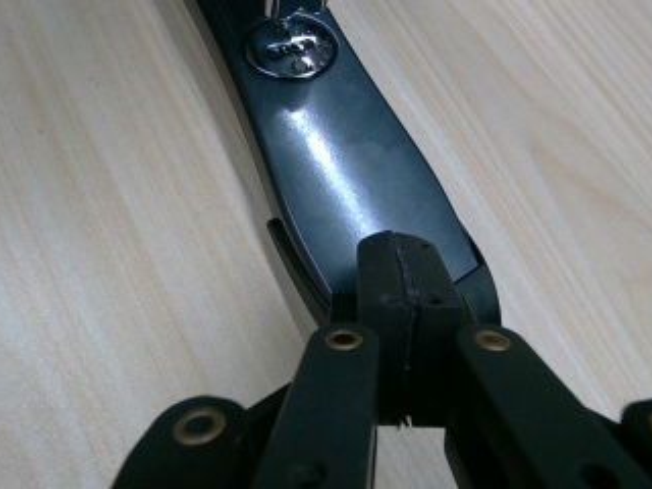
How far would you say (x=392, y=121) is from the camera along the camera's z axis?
13.1cm

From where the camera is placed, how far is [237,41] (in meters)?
0.131

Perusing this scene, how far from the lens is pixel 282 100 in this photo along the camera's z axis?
127mm

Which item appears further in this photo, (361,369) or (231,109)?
(231,109)

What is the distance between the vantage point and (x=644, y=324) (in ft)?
0.464

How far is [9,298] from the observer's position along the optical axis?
0.112 m

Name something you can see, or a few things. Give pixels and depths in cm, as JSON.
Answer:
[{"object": "pivot screw", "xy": [292, 45], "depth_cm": 13.2}]

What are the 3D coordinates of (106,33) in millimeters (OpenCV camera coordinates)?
(-68, -66, 141)

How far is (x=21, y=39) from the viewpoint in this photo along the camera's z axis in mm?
135

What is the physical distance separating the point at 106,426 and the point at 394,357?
7.3 centimetres

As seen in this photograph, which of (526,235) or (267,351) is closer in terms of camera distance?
(267,351)

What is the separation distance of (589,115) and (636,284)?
70mm

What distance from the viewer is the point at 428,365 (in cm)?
7.6

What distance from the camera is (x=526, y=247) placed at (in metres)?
0.143

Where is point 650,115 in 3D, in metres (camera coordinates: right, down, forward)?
(0.136, -0.054, 0.176)

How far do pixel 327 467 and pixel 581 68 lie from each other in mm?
194

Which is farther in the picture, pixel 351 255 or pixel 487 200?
pixel 487 200

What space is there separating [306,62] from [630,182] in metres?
0.130
